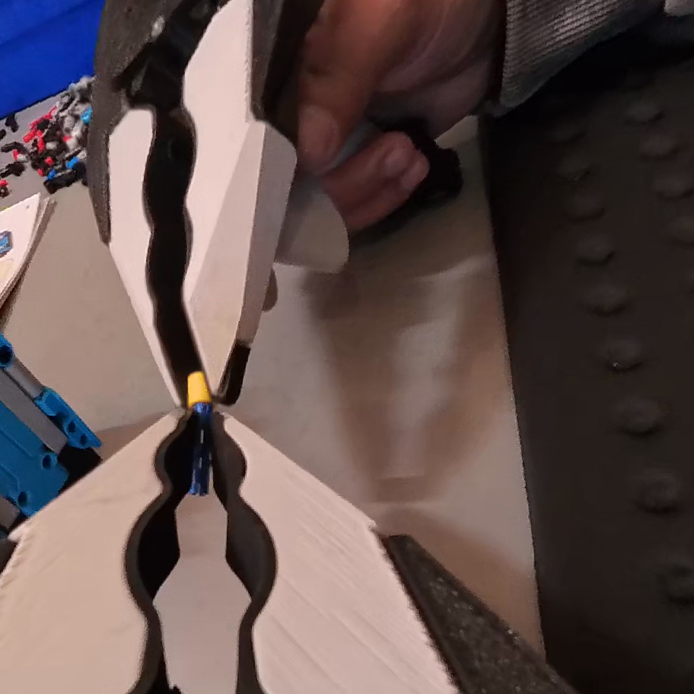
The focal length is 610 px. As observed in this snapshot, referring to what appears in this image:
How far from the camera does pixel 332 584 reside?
83 mm

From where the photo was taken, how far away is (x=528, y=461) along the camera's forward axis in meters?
0.184

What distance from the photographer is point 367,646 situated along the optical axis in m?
0.073

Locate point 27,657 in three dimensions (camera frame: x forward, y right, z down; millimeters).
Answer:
(62, -38, 37)

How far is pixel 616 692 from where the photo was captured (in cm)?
12.7

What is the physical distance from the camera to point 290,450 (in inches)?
8.44

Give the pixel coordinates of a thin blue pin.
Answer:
[202,456]

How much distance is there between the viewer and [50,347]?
0.299 m

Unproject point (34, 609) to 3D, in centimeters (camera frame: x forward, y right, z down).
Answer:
(6.9, -4.1, 3.4)

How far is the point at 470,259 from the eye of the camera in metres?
0.260

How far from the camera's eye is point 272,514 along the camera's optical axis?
9.6 cm
